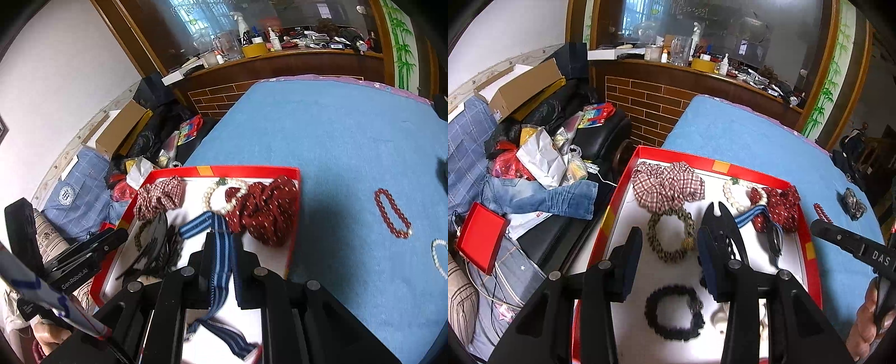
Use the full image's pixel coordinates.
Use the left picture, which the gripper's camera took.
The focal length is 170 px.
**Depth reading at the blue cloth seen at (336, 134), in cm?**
~23.1 centimetres

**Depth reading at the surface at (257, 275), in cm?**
~7.4 centimetres

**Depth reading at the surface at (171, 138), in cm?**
~94.7 centimetres

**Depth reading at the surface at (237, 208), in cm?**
~17.7 centimetres

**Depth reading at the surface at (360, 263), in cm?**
~12.1 centimetres

